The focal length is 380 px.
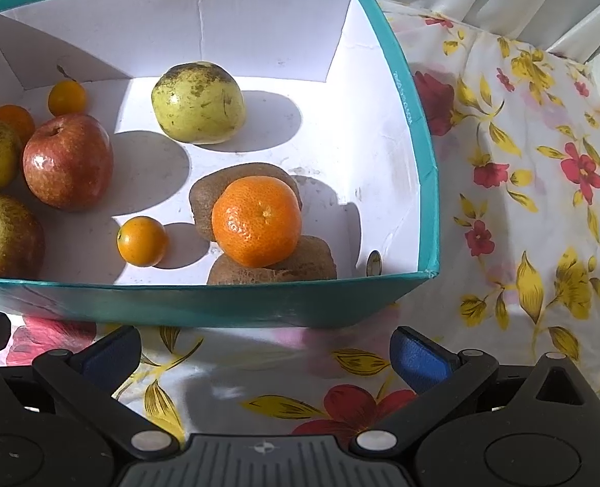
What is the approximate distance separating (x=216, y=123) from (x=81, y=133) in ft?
0.277

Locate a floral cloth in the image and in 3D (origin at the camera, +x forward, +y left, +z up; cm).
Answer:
(540, 199), at (29.7, -22.0, 3.8)

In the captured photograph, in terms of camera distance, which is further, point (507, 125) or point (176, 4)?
point (507, 125)

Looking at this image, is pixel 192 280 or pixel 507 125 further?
pixel 507 125

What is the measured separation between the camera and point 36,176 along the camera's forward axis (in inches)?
7.23

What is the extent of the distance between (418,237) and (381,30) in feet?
0.405

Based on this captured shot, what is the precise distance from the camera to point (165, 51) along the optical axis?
0.255 m

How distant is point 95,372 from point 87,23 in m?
0.252

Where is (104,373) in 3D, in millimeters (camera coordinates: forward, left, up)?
(93, 54, -37)

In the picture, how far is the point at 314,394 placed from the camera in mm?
216

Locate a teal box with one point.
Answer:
(167, 302)

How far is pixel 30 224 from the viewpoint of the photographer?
182 millimetres

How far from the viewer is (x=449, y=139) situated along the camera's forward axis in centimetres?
29.8

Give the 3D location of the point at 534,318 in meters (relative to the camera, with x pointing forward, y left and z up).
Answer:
(0.257, -0.187, -0.059)

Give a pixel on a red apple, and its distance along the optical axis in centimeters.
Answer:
(68, 162), 18.6 centimeters

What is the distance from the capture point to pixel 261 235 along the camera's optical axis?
0.581 ft

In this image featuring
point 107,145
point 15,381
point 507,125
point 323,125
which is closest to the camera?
point 15,381

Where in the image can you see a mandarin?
(257, 221)

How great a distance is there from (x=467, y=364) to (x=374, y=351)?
0.153 m

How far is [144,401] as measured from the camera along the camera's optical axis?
198 mm

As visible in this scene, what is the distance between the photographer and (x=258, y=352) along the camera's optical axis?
0.718ft
